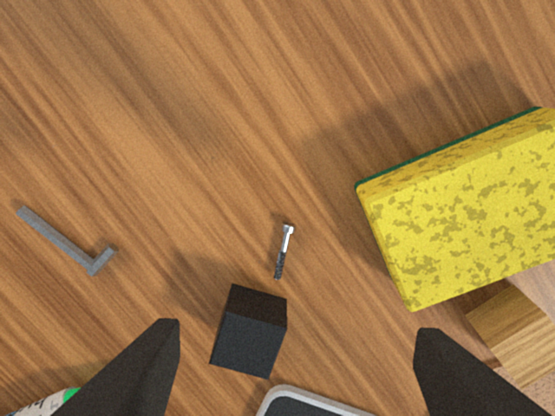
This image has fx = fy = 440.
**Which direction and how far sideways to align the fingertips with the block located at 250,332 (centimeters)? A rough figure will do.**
About 2 centimeters to the left, I think.

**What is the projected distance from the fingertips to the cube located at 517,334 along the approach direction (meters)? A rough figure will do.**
Around 0.05 meters forward.

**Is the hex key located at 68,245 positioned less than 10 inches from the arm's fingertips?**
yes

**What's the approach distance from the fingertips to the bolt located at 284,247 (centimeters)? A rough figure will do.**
Close to 7 centimeters.

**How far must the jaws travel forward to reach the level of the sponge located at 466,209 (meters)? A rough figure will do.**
Still 0.05 meters.

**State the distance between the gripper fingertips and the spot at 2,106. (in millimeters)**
I estimate 169 millimeters.

